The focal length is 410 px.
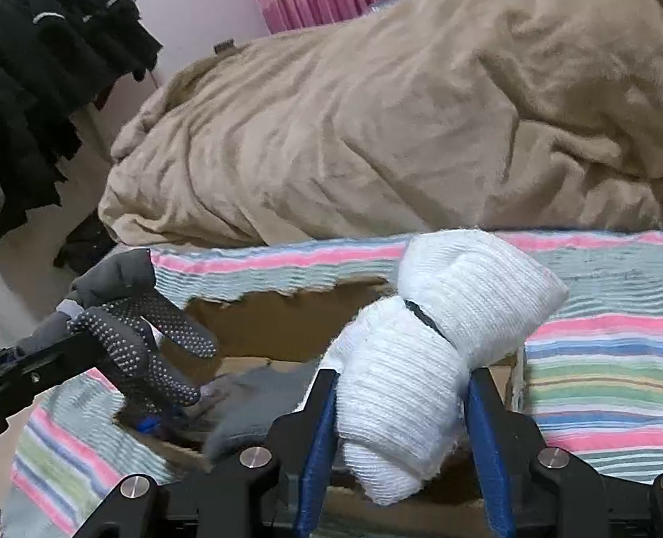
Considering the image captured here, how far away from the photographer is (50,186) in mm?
1126

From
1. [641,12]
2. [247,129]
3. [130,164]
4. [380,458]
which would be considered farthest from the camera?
[130,164]

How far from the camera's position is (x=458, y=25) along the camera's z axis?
0.314 meters

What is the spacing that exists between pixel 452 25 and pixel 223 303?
1.027 ft

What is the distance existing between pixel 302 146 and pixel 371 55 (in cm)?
15.6

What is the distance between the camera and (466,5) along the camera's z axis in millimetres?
412

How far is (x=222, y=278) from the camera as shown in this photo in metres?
0.437

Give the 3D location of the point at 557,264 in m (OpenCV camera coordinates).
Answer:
(0.163, -0.003, 0.268)

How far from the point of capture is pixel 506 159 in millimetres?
286

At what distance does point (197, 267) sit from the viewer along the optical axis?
0.467 metres

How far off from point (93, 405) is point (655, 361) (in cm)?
51.3

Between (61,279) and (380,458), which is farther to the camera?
(61,279)

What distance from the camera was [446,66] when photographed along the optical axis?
30.5 cm

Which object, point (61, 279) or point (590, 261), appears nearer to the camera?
point (590, 261)

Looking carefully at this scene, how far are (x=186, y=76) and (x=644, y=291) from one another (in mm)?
821

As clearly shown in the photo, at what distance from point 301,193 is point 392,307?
326 mm

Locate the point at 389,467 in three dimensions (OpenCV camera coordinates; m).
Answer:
(0.014, 0.053, 0.101)

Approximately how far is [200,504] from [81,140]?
72.43 inches

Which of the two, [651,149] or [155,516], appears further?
[651,149]

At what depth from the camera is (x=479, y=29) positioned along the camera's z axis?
0.291 m

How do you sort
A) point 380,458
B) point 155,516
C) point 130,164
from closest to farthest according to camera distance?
point 155,516, point 380,458, point 130,164

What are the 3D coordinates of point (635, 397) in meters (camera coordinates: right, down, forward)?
(0.173, 0.077, 0.185)

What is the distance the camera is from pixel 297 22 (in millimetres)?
2522
